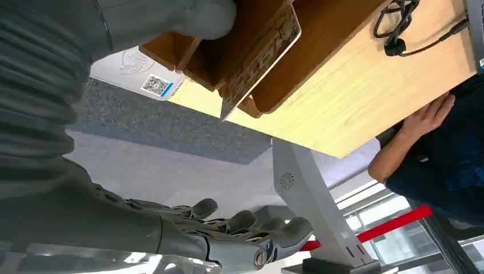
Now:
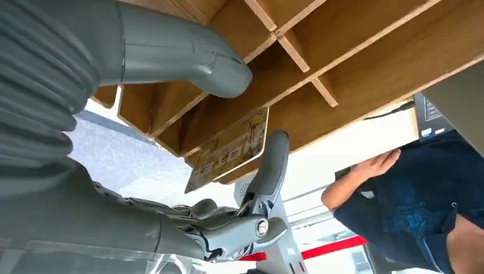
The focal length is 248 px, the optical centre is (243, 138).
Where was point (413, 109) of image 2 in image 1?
[466, 30]
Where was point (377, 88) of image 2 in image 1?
out of view
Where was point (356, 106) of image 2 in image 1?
out of view
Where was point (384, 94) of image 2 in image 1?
out of view
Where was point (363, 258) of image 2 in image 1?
[425, 237]
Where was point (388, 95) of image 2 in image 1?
out of view
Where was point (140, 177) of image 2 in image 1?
[180, 187]
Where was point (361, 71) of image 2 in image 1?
out of view
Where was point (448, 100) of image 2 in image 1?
out of view
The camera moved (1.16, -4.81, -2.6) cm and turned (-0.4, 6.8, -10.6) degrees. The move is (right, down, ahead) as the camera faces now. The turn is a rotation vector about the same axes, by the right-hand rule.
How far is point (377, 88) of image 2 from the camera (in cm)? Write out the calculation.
In image 1: out of view, so can't triangulate
Depth ≈ 13.1 cm
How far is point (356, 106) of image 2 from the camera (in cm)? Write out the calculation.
In image 1: out of view, so can't triangulate
Depth ≈ 13.5 cm
